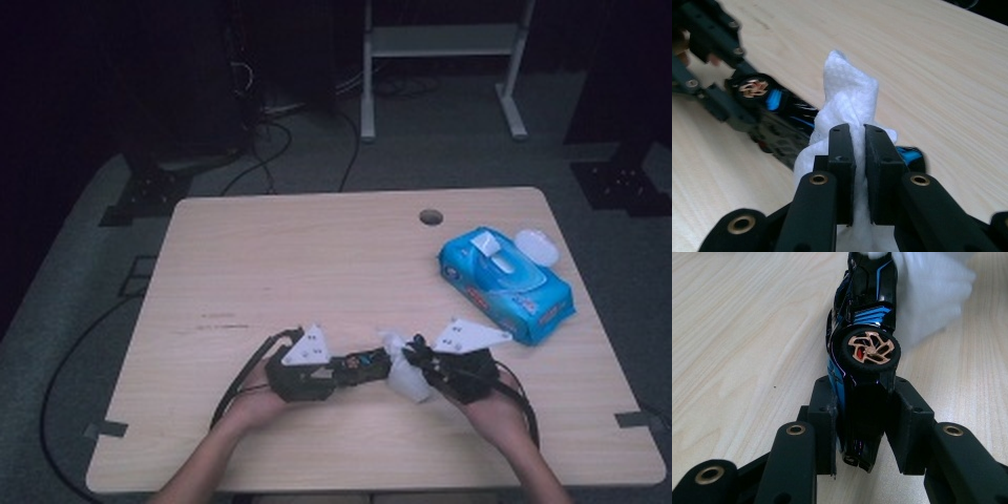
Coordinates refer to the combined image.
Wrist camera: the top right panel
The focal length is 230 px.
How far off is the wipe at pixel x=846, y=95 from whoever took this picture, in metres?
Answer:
0.116 m
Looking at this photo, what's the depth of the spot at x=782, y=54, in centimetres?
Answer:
29.0 cm
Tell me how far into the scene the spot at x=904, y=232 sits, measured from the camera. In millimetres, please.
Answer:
65 mm
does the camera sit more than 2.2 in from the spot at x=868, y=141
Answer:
Yes
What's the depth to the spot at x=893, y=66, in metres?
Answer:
0.291 m
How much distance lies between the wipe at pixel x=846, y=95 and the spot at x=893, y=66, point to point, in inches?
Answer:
7.7 in
